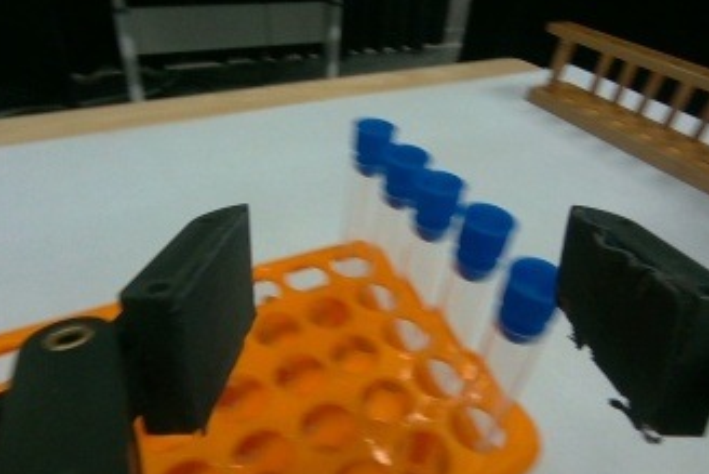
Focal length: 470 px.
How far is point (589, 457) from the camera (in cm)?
20.5
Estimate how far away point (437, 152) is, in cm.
42.0
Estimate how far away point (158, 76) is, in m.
2.005
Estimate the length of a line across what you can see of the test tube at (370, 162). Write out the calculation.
Physical size ≈ 5.2 cm
Endpoints: (361, 238), (376, 118)
Size in the image = √((376 − 361)² + (238 − 118)²) = 121 px
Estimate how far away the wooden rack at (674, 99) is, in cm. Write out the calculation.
Physical size ≈ 9.0 cm
Endpoints: (653, 164), (687, 63)
Size in the image = √((687 − 653)² + (164 − 63)²) = 107 px
Distance = focal length × physical size ÷ size in the image = 470 × 9.0 ÷ 107 = 39.5 cm
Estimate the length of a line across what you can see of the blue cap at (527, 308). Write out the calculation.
Physical size ≈ 2.4 cm
Endpoints: (519, 342), (540, 258)
Size in the image = √((540 − 519)² + (342 − 258)²) = 87 px
